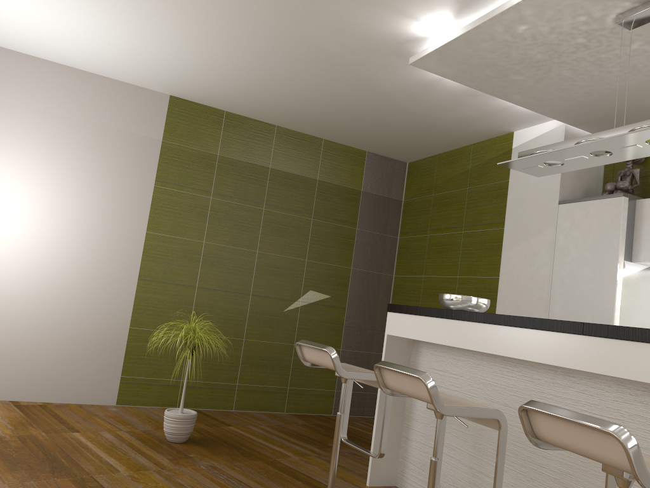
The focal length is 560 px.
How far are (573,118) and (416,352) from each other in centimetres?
210

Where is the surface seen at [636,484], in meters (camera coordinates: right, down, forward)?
(1.23, 0.95, 2.21)

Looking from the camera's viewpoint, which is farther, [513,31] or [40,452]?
[40,452]

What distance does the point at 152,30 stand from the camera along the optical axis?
3.84m

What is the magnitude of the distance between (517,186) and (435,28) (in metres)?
1.83

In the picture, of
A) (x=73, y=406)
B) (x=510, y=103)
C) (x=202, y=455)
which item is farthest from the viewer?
(x=73, y=406)

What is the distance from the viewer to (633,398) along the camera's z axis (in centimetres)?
229

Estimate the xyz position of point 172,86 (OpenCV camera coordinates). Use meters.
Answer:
(-1.31, -1.36, 4.86)

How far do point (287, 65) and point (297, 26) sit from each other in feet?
1.97

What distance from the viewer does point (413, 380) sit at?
2.26 meters

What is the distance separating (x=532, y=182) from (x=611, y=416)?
2525 millimetres

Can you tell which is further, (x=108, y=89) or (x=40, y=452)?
(x=108, y=89)

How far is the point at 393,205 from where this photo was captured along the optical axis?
610 cm

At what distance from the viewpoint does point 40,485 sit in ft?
9.07

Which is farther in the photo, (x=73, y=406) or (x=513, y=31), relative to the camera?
(x=73, y=406)

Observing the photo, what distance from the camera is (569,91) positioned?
3.70 meters

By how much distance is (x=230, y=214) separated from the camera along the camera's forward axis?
17.3 ft

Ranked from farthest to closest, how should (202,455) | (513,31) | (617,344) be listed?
(202,455) > (513,31) > (617,344)

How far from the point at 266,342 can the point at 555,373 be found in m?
3.22

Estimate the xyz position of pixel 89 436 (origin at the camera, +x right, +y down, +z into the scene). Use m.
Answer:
(-1.57, 1.28, 3.74)

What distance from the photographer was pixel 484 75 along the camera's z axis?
3.64 m

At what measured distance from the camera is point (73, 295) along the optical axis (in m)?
4.65

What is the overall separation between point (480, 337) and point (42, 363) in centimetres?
353
